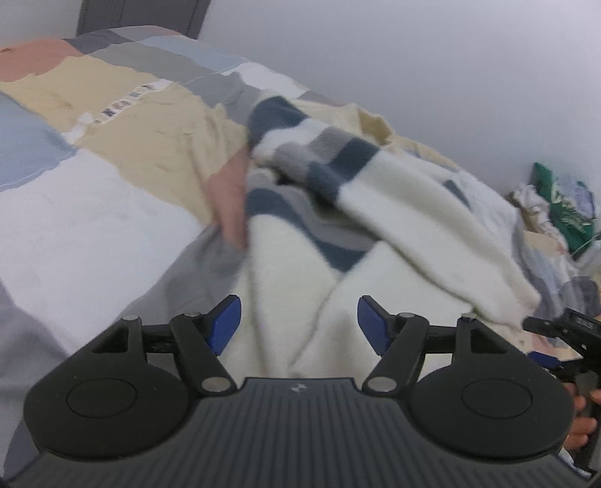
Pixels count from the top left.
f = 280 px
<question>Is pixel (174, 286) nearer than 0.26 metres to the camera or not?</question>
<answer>yes</answer>
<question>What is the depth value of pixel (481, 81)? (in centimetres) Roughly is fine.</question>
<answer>82 centimetres</answer>
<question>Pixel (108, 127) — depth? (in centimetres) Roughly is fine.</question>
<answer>27 centimetres</answer>
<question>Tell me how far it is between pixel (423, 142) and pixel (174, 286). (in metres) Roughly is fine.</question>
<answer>1.18 metres</answer>
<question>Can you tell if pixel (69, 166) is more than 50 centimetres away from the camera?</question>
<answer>no</answer>
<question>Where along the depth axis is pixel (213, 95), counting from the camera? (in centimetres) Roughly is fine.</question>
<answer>45 centimetres</answer>
